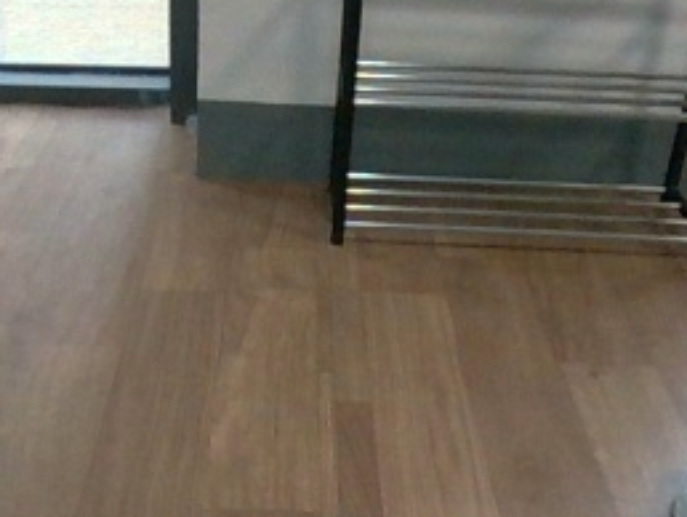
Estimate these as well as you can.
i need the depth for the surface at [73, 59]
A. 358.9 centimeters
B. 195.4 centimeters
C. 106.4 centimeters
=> B
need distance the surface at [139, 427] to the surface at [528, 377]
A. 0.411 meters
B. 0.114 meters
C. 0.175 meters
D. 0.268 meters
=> A
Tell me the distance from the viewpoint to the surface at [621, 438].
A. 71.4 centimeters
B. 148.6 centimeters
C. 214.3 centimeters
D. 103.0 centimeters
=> D
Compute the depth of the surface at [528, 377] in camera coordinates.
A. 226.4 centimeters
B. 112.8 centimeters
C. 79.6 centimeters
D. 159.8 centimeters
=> B
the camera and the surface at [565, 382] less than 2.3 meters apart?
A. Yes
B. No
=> A
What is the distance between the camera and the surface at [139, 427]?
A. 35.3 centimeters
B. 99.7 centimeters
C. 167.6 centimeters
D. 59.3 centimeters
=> B
